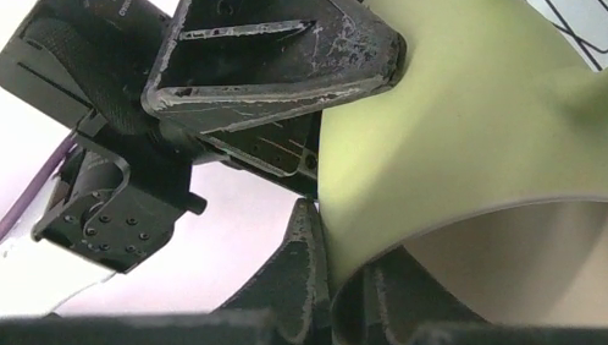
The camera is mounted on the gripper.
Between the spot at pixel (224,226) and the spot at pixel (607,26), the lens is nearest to the spot at pixel (607,26).
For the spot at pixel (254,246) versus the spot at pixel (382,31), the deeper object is the spot at pixel (254,246).
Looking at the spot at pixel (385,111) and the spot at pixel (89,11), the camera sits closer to the spot at pixel (385,111).
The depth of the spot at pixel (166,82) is 159 millimetres.
